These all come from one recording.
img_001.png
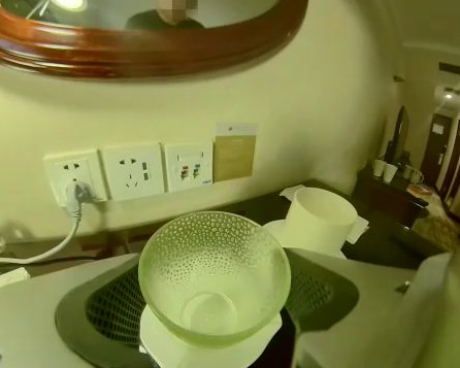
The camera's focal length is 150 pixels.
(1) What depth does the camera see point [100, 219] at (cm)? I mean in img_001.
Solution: 22 cm from the camera.
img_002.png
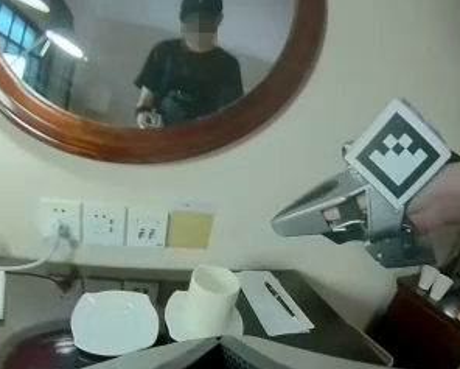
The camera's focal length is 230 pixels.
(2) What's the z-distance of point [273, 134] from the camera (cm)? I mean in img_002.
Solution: Its depth is about 56 cm.
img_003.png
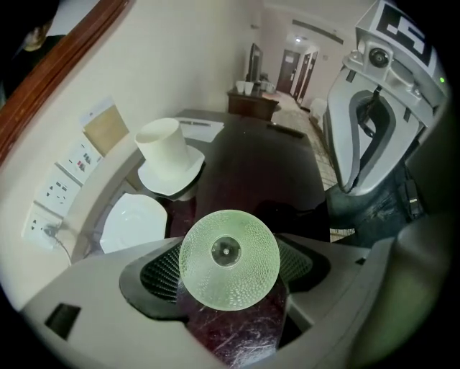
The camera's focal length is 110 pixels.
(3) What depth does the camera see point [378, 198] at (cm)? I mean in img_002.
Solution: 19 cm from the camera.
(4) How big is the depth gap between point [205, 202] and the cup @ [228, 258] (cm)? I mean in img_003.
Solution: 10 cm.
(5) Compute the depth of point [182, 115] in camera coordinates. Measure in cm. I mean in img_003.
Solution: That's 39 cm.
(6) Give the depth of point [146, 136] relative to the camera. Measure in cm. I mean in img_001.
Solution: Maybe 21 cm.
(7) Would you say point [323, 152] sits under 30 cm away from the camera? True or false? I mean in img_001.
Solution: false
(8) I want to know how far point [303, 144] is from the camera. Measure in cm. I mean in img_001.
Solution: I'd estimate 43 cm.
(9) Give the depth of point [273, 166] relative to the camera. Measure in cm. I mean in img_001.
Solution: It's 40 cm away.
